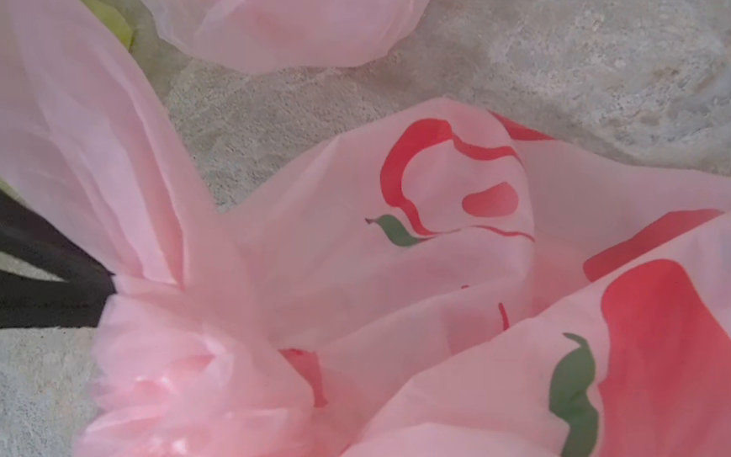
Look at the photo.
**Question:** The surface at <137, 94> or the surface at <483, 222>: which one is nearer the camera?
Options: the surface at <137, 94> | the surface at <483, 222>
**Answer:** the surface at <137, 94>

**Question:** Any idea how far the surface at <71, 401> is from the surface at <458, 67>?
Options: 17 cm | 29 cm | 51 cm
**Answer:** 29 cm

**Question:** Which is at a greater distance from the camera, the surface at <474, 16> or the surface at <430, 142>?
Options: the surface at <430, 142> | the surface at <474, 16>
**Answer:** the surface at <474, 16>

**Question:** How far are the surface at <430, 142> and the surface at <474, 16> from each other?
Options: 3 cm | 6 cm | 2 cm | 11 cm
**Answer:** 11 cm

